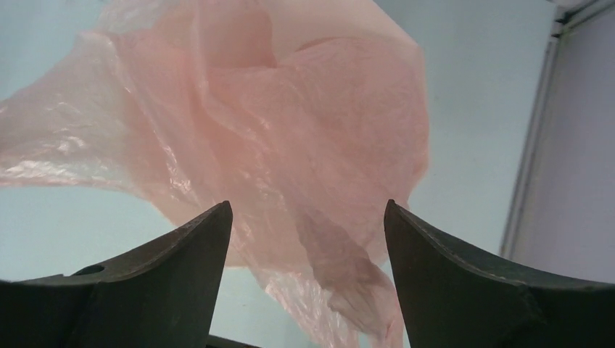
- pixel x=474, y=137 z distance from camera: 531 millimeters
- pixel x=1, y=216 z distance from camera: 462 millimeters
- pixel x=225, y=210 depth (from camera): 136 millimeters
